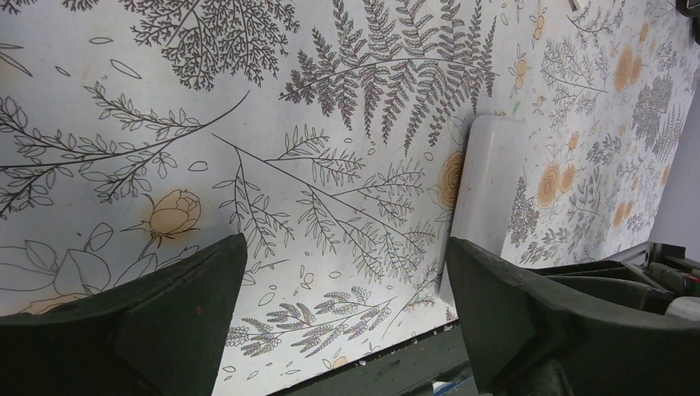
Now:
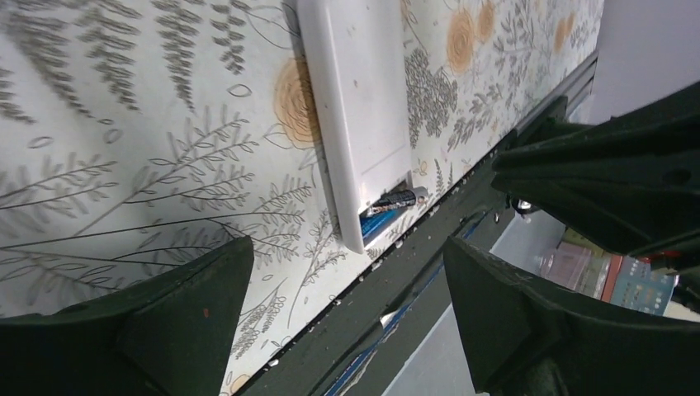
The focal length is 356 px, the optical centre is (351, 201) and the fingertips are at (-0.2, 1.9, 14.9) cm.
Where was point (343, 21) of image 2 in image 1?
[498, 142]
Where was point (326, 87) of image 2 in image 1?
[474, 176]
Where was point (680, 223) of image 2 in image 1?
out of view
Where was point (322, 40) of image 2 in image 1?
[485, 146]
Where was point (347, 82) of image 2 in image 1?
[488, 178]
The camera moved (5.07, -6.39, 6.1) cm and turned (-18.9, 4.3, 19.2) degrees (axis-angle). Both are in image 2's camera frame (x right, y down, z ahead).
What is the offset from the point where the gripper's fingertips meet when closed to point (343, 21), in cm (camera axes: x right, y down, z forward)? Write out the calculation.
In image 1: (498, 142)
Lens distortion: small
Corrected for the turn = (498, 142) rotated by (18.9, -4.3, -19.2) degrees = (435, -34)
Shift in x = 435 - 343 = 92 px
Pixels from centre = 435 - 351 = 84 px
Depth = (focal length * move right - pixels from centre * move ahead) / shift = (356 * 5.07 - 84 * 6.1) / 92 = (1804.92 - 512.4) / 92 = 1292.52 / 92 = 14.0 cm
Right of the camera = (x - centre x) * depth / focal length = (343 - 351) * 14.0 / 356 = -0.3 cm
Down from the camera = (y - centre y) * depth / focal length = (21 - 201) * 14.0 / 356 = -7.1 cm
Offset = (right, down, depth) - fingertips = (-0.3, -7.1, 14.0) - (-0.2, 1.9, 14.9) = (-0.1, -9.0, -0.9) cm
Is that point where the fingertips would close? no
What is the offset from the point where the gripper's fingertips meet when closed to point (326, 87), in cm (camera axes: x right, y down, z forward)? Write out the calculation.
In image 1: (474, 176)
Lens distortion: small
Corrected for the turn = (474, 176) rotated by (18.9, -4.3, -19.2) degrees = (419, 15)
Shift in x = 419 - 326 = 93 px
Pixels from centre = 419 - 351 = 68 px
Depth = (focal length * move right - pixels from centre * move ahead) / shift = (356 * 5.07 - 68 * 6.1) / 93 = (1804.92 - 414.8) / 93 = 1390.12 / 93 = 14.9 cm
Right of the camera = (x - centre x) * depth / focal length = (326 - 351) * 14.9 / 356 = -1.0 cm
Down from the camera = (y - centre y) * depth / focal length = (87 - 201) * 14.9 / 356 = -4.8 cm
Offset = (right, down, depth) - fingertips = (-1.0, -4.8, 14.9) - (-0.2, 1.9, 14.9) = (-0.8, -6.7, 0.0) cm
Is that point where the fingertips would close? no
